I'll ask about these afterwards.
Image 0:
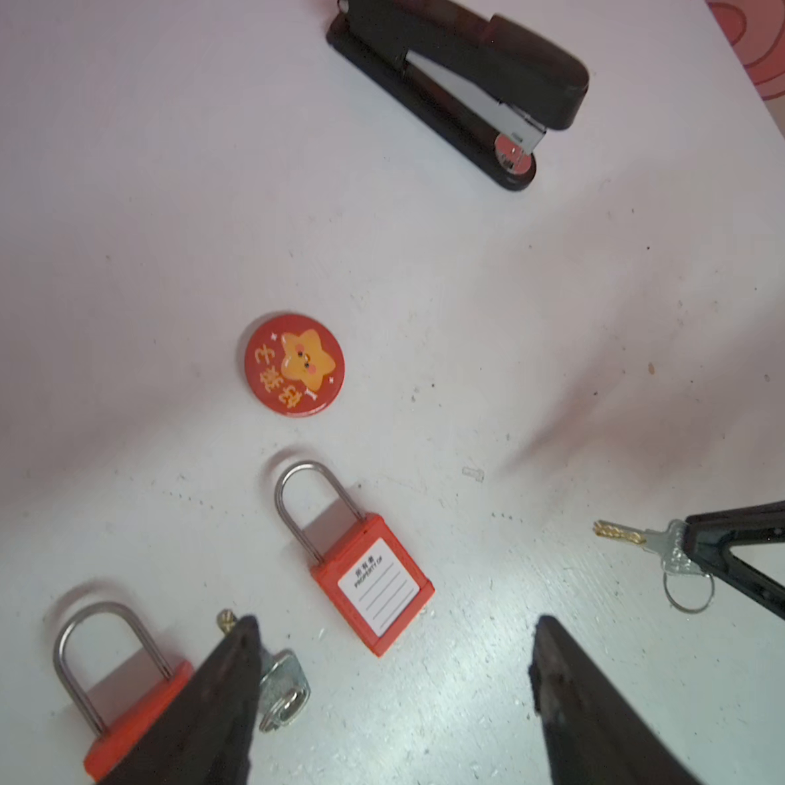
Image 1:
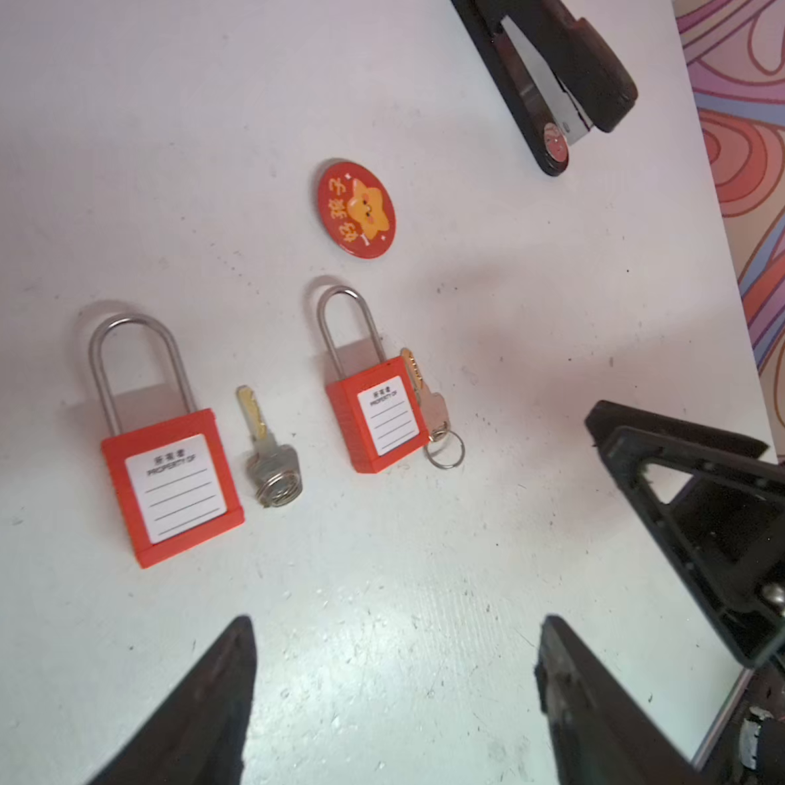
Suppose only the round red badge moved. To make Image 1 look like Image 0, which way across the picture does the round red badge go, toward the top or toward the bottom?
toward the bottom
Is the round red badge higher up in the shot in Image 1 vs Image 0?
yes
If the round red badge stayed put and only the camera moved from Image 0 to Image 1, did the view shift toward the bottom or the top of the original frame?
the bottom
